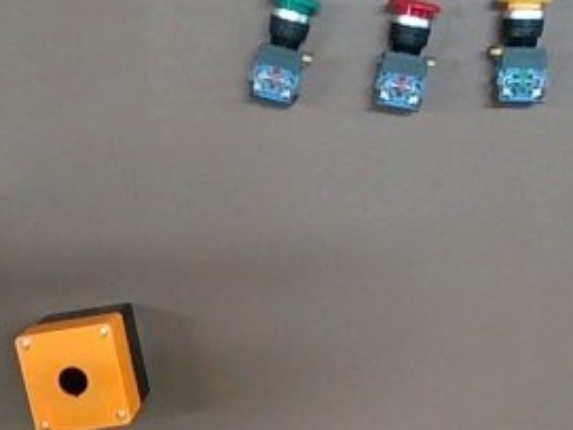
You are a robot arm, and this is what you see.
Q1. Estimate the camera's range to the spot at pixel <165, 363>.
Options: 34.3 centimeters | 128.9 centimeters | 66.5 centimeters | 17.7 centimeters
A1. 66.5 centimeters

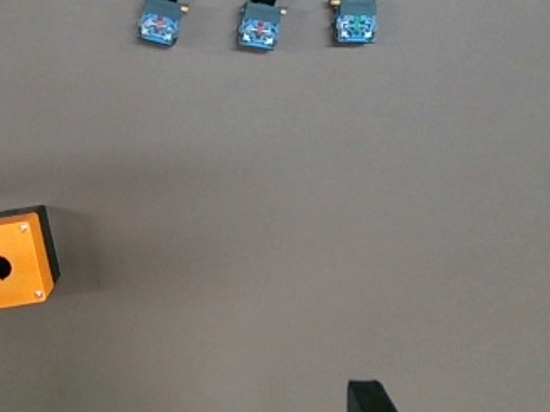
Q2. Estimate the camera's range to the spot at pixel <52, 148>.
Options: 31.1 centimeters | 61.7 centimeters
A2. 61.7 centimeters

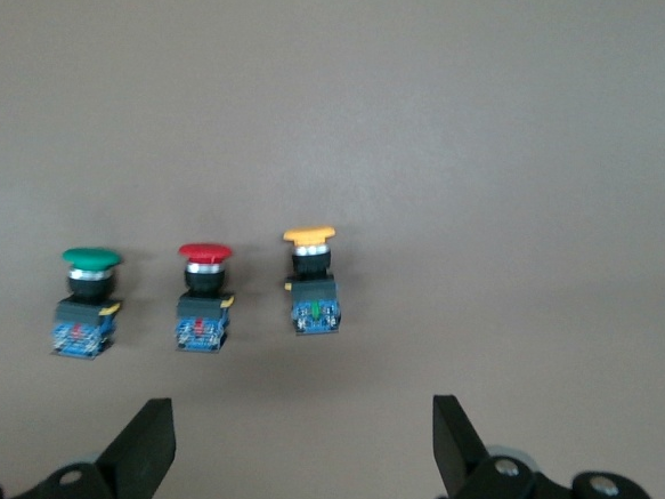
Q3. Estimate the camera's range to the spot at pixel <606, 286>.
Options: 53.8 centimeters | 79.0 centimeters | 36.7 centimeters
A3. 36.7 centimeters

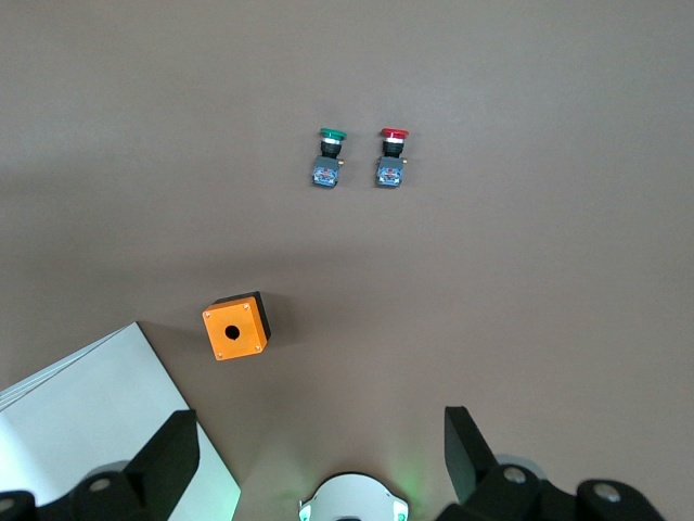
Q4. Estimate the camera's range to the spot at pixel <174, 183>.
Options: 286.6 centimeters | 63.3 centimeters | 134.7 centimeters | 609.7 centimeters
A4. 63.3 centimeters

